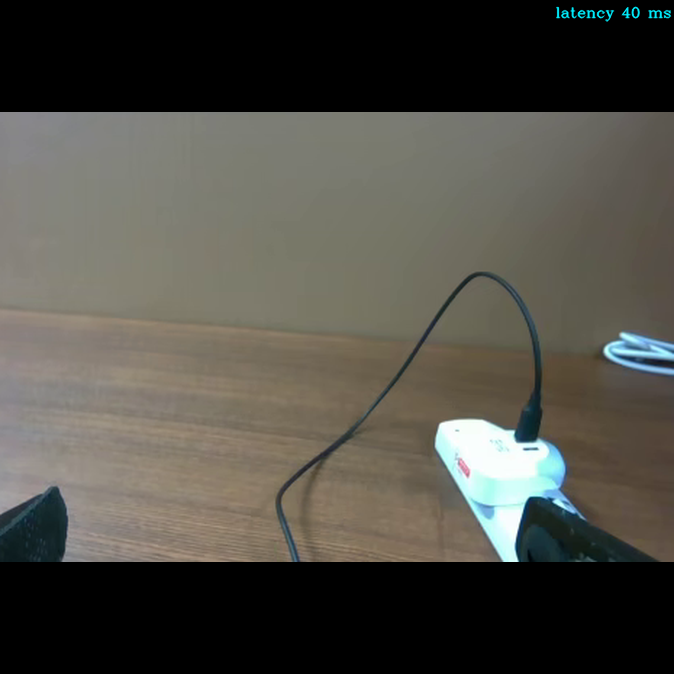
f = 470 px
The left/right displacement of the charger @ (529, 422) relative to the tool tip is 164 mm right.
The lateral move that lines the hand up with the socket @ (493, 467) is 132 mm right.
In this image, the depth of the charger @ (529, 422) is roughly 326 mm.
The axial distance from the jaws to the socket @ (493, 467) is 178 mm.
